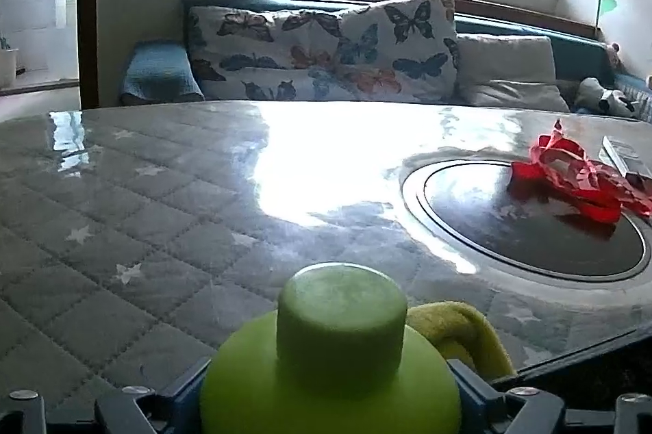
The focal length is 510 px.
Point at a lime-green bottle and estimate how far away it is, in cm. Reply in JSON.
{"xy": [328, 406], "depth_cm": 10.2}
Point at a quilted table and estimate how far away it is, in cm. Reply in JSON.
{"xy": [68, 241], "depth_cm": 33.6}
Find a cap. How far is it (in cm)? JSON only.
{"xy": [342, 330], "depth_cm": 9.7}
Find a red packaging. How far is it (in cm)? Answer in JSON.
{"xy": [581, 187], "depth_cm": 51.5}
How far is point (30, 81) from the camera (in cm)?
324.4
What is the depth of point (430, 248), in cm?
37.6
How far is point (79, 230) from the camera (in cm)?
34.9
